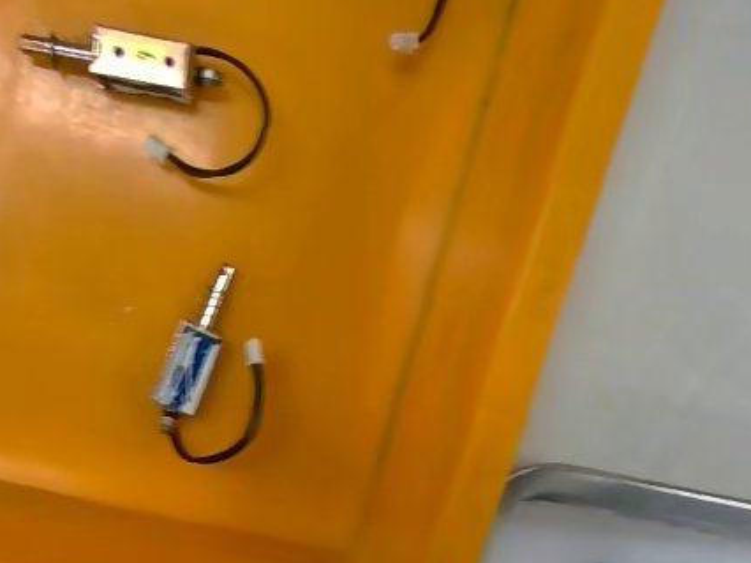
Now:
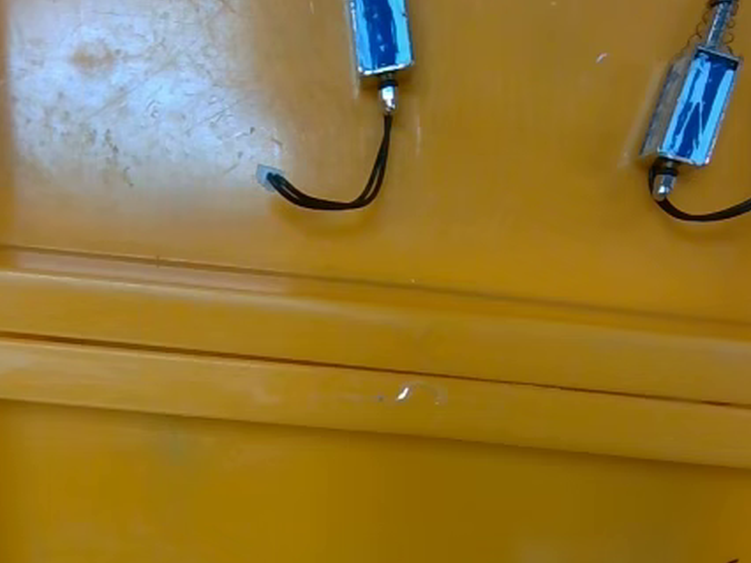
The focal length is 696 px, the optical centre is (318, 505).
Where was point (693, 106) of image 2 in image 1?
[185, 369]
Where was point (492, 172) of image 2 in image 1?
[28, 385]
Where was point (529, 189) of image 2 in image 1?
[62, 405]
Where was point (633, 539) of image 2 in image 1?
out of view
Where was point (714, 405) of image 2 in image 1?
out of view
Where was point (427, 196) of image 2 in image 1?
out of view
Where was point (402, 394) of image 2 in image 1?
out of view
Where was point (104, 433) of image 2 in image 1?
out of view
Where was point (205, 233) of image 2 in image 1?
out of view
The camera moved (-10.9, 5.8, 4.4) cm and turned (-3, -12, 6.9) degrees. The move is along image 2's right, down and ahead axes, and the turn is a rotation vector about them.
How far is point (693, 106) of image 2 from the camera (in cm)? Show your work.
Match in image 1: (185, 369)
Lens distortion: small
Without the rotation = (185, 369) rotated by (3, 12, -6.9) degrees = (314, 342)
Shift in x = 314 − 693 = -379 px
Pixels from centre = 314 − 318 = -4 px
Depth = (focal length × move right − pixels from centre × move ahead) / shift = (696 × (-10.9) − (-4) × 4.4) / (-379) = (-7586.4 − (-17.6)) / (-379) = -7568.8 / (-379) = 20.0 cm
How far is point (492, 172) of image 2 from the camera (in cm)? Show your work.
Match in image 1: (28, 385)
Lens distortion: small
Without the rotation = (28, 385) rotated by (3, 12, -6.9) degrees = (172, 381)
Shift in x = 172 − 492 = -320 px
Pixels from centre = 172 − 318 = -146 px
Depth = (focal length × move right − pixels from centre × move ahead) / shift = (696 × (-10.9) − (-146) × 4.4) / (-320) = (-7586.4 − (-642.4)) / (-320) = -6944 / (-320) = 21.7 cm
